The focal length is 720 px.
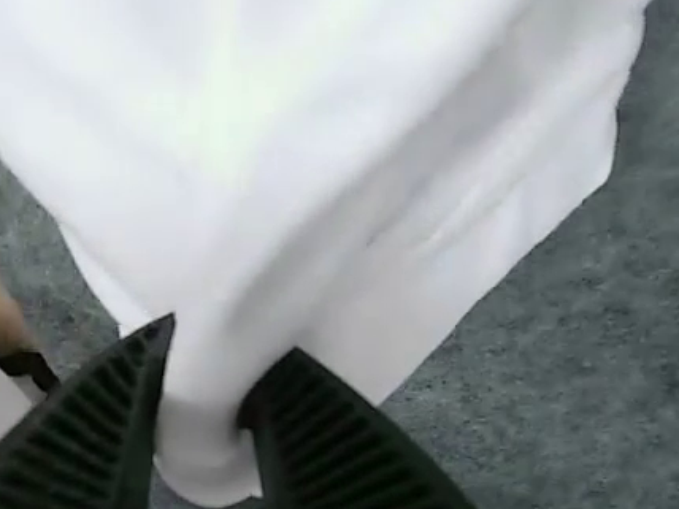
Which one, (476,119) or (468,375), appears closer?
(476,119)

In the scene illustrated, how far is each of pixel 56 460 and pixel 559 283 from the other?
14.4 cm

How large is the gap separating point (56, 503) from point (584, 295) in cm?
15.3

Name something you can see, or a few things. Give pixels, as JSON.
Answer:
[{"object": "white shirt", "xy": [294, 76]}]

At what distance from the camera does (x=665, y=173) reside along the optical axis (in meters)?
0.180

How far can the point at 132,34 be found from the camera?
140mm

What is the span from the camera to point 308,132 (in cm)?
13.8

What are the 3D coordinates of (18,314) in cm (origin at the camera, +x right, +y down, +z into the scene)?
(-9.9, 1.9, 21.4)

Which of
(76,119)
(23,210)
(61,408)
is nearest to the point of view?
(61,408)

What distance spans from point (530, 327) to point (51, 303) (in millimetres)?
140

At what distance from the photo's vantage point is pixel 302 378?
115 mm

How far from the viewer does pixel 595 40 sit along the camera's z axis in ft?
0.495

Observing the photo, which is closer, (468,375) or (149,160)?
(149,160)

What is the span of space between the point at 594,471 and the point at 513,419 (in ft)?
0.109

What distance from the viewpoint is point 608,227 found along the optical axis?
189mm

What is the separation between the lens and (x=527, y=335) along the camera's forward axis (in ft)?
0.682

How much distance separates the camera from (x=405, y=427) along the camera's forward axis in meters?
0.229

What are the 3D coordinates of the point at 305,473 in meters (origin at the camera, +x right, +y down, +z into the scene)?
(-0.005, 0.029, 0.095)
